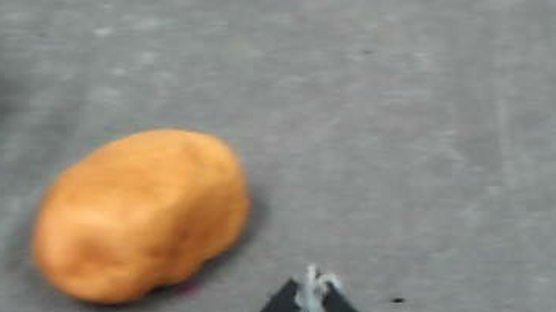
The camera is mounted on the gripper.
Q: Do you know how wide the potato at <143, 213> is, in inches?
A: Width-wise, the potato at <143, 213> comes in at 2.4 inches.
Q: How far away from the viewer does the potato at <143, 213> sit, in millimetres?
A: The camera sees the potato at <143, 213> at a depth of 257 millimetres.
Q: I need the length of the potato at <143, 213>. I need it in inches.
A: From one end to the other, the potato at <143, 213> is roughly 3.5 inches.
